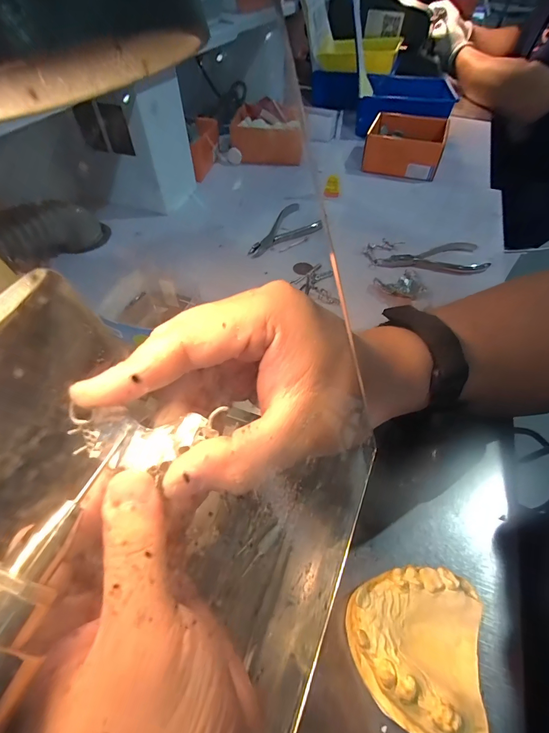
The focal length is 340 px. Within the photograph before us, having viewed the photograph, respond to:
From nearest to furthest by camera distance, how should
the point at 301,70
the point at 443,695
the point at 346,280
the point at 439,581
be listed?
the point at 443,695 → the point at 439,581 → the point at 346,280 → the point at 301,70

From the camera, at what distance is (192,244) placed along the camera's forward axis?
0.437 metres

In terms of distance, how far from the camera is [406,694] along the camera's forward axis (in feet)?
0.497

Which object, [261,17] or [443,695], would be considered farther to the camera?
[261,17]

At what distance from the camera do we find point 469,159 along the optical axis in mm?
614

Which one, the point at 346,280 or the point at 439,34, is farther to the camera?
the point at 439,34

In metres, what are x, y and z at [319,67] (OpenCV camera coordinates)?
(0.099, -0.659, 0.759)

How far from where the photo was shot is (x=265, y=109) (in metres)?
0.607

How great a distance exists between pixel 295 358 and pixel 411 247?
1.170 feet

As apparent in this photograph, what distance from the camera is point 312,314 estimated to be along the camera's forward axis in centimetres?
14.2

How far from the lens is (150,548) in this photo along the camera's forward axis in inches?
4.74

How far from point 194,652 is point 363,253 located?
1.349 ft

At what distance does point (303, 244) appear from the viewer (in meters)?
0.428

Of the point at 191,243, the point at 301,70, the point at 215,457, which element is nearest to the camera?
the point at 215,457

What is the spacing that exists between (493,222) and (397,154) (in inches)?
7.44

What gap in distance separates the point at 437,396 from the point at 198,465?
0.455 feet

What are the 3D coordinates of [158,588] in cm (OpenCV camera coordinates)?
(-4.0, 7.6, 11.8)

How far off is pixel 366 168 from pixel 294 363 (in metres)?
0.578

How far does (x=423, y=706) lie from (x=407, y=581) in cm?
4.7

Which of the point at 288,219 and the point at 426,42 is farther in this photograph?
the point at 426,42

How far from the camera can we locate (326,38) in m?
0.844

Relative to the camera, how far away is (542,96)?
724mm

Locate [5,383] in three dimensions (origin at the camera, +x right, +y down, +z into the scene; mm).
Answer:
(-130, 8, 167)
